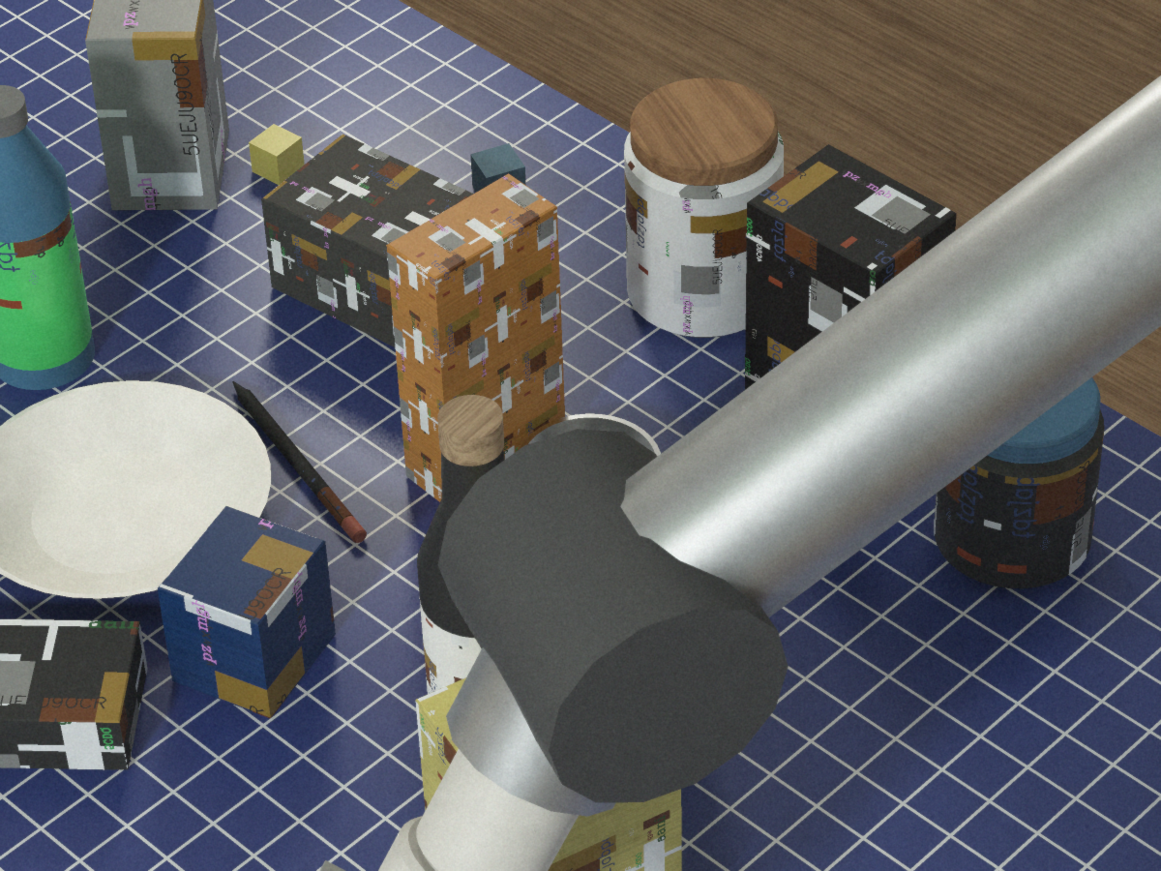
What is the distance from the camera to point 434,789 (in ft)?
4.985

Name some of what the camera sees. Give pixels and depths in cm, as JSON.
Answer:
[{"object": "pen", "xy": [301, 465], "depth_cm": 182.4}, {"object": "plate", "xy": [120, 485], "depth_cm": 182.2}]

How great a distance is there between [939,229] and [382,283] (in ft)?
1.098

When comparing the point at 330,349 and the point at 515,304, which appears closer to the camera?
the point at 515,304

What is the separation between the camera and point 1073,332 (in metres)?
1.238

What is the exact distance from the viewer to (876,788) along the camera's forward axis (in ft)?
5.429

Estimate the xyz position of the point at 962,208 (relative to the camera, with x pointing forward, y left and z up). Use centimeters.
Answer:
(307.1, -35.4, 21.0)

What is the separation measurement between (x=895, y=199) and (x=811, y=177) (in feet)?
0.156

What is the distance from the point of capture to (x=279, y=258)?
1924 mm

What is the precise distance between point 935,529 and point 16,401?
0.525m

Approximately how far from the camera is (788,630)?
5.692 feet

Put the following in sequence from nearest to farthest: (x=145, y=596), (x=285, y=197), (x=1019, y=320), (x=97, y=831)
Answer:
(x=1019, y=320) → (x=97, y=831) → (x=145, y=596) → (x=285, y=197)

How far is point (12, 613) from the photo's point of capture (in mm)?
1758

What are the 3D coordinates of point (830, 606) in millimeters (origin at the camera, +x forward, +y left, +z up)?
(1747, -132, -90)

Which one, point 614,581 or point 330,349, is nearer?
point 614,581

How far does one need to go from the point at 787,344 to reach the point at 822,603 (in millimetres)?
143

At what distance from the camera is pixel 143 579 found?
175.8 cm

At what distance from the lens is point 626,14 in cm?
330.6
